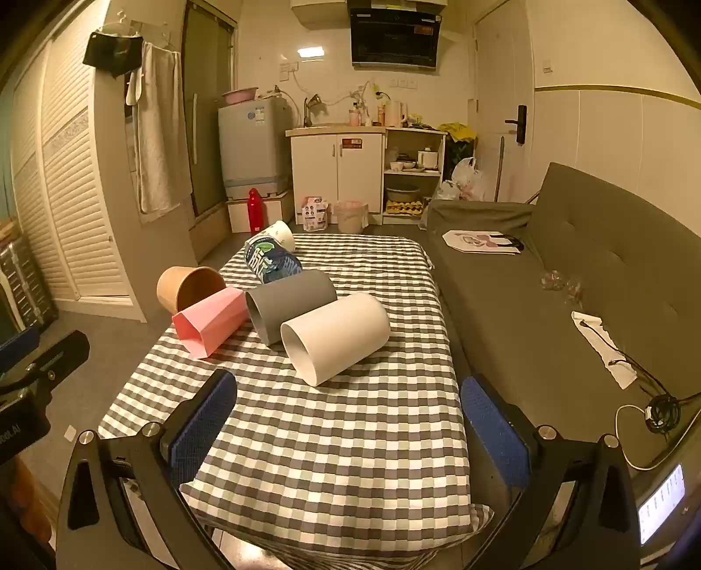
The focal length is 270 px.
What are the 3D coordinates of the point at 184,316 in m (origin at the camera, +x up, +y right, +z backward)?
(-0.028, -0.206, -0.289)

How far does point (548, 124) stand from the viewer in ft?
2.96

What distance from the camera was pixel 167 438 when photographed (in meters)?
0.06

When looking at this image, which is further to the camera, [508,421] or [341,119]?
[341,119]

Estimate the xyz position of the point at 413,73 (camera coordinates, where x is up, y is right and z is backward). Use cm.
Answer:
(192.8, 54.7, -172.7)

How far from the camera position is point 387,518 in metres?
0.15

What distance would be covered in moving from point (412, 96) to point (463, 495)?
2.58 metres

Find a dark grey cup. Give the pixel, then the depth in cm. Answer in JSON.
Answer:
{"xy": [292, 298], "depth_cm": 30.3}

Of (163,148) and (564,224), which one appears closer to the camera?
(564,224)

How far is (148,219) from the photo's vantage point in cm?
106.6

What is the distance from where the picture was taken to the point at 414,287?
0.43m

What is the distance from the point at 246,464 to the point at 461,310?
737mm

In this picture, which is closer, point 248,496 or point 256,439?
point 248,496

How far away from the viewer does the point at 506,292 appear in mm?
769

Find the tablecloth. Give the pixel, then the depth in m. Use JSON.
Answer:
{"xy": [333, 439], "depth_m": 0.217}

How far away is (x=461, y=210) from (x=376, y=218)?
102.6cm

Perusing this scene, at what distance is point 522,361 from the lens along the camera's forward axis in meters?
0.54

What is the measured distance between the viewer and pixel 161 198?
42.95 inches

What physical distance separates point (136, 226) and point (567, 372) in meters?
1.75

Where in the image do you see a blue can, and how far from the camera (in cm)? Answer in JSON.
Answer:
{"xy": [272, 261], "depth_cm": 38.1}

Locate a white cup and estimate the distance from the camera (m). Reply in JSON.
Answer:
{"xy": [338, 340], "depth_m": 0.250}

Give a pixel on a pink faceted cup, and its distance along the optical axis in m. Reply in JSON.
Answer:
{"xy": [215, 322], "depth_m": 0.286}

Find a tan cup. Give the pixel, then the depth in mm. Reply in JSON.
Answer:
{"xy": [186, 287], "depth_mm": 324}
